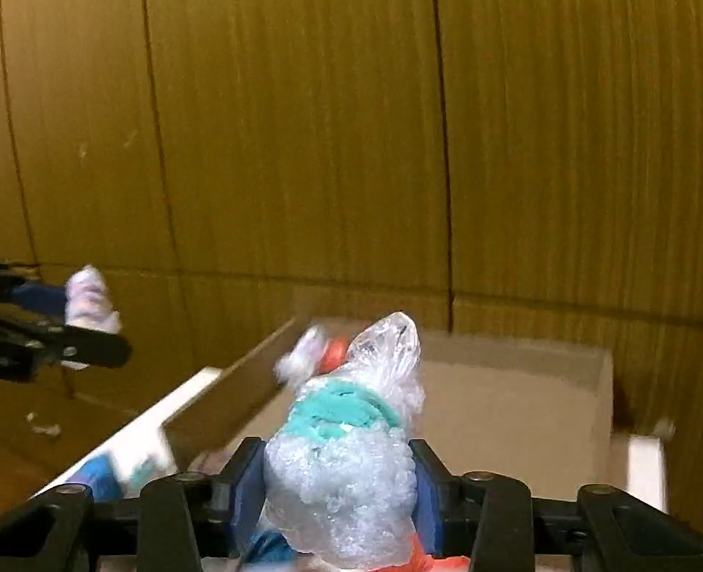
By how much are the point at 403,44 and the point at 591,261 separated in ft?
0.795

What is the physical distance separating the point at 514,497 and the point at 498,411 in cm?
43.2

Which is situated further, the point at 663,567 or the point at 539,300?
the point at 539,300

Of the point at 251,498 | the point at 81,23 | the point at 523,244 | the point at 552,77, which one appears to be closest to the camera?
the point at 251,498

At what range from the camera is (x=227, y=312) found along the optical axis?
0.631m

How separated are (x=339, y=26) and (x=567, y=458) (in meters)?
0.421

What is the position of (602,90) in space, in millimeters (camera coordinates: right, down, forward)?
(197, -157, 393)

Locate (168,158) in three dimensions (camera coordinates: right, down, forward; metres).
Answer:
(-0.203, -0.145, 0.594)

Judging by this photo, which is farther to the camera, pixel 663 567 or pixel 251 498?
pixel 251 498

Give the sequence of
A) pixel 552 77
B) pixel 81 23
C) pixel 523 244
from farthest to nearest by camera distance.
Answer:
pixel 81 23 → pixel 523 244 → pixel 552 77

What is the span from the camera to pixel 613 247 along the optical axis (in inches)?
17.08

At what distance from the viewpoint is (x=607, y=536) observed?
0.071m

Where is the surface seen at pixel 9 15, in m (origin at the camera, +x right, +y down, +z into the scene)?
(-0.487, -0.402, 0.633)

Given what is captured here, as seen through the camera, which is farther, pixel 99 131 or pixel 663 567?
pixel 99 131

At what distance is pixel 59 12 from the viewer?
0.593 m

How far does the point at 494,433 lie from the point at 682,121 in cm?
31.0

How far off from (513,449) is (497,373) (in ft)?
0.278

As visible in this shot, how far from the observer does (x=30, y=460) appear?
3.481 ft

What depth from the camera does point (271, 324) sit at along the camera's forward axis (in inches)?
23.97

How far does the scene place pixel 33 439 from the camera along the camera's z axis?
1.008 m

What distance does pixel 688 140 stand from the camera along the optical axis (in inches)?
14.78

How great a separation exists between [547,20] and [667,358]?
0.304 m

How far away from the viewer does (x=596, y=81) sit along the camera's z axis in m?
0.393
